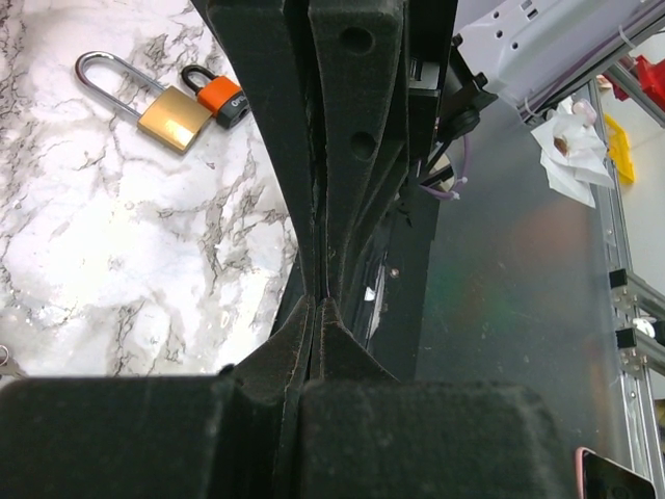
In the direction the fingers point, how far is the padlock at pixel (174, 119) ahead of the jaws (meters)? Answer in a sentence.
The forward distance from the fingertips along the approach axis to the padlock at pixel (174, 119) is 0.249 meters.

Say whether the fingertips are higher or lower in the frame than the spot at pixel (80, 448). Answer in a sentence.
In the frame, the fingertips appear higher than the spot at pixel (80, 448).

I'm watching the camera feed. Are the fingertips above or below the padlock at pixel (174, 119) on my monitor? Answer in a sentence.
The fingertips appear below the padlock at pixel (174, 119) in the image.

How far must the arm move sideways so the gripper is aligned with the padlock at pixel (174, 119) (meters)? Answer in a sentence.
The left-right offset of the padlock at pixel (174, 119) with respect to the end effector is 0.140 meters to the left.

